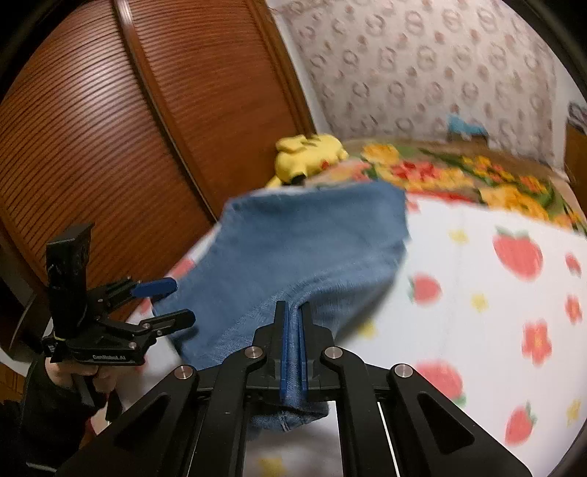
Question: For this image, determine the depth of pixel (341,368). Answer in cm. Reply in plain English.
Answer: Pixel (341,368) appears at a camera distance of 6.8 centimetres.

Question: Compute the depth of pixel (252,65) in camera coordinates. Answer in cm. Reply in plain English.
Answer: Relative to the camera, pixel (252,65) sits at a depth of 71.6 centimetres.

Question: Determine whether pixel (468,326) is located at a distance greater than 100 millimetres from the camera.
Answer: Yes

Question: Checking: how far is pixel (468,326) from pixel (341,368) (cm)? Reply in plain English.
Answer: The segment joining pixel (468,326) and pixel (341,368) has a length of 16.2 centimetres.

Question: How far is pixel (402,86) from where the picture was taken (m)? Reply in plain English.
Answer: From the viewpoint of this photo, pixel (402,86) is 1.253 metres away.

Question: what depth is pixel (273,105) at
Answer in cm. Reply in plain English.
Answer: The distance between the lens and pixel (273,105) is 86.4 centimetres.

